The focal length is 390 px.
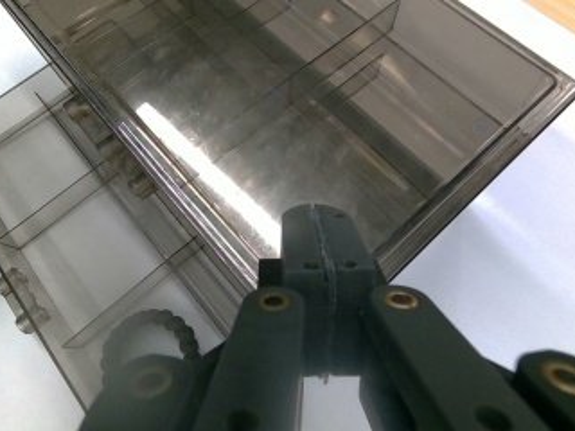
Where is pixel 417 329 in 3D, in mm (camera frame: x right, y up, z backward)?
(21, -18, -63)

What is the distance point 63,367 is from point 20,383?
0.023m

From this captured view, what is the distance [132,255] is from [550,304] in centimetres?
23.1

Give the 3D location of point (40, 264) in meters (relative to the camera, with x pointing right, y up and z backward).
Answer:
(-0.142, -0.028, -0.219)

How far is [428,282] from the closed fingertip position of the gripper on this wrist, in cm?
12.8

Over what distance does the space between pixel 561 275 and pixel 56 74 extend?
33.9cm

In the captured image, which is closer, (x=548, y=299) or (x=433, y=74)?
(x=433, y=74)

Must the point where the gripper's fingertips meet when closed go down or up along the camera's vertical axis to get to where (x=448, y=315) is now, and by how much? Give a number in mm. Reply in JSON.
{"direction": "down", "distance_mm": 47}

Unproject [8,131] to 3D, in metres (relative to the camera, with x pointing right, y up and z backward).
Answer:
(-0.184, 0.055, -0.250)

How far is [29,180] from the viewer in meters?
0.238

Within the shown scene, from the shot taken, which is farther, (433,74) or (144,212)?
(144,212)

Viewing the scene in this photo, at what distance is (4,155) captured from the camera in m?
0.244

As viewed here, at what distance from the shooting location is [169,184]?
0.125 metres

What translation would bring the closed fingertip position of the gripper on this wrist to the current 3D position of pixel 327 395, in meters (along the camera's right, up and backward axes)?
(0.014, -0.084, -0.083)

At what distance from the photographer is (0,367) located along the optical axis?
201mm

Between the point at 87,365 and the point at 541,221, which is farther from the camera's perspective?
the point at 541,221

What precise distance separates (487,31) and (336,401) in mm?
177

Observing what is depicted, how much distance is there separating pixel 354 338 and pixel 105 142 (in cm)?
15.0

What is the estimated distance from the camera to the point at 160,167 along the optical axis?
0.127 m

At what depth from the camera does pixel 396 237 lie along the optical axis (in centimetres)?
12.0

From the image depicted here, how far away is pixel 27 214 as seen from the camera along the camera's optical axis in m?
0.230

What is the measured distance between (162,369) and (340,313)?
3.6 centimetres

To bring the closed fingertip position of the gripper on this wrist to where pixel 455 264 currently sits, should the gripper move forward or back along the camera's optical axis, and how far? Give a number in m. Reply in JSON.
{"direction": "forward", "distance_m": 0.106}

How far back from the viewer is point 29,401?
19.5 cm

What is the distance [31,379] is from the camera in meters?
0.198
